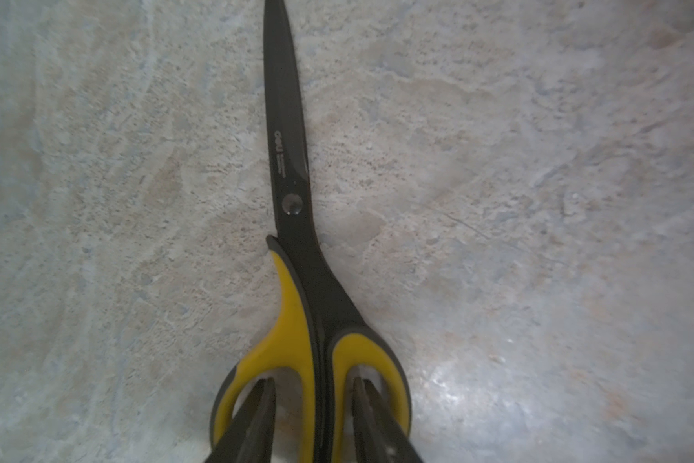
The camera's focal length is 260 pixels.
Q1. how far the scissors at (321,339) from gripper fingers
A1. 19 millimeters.

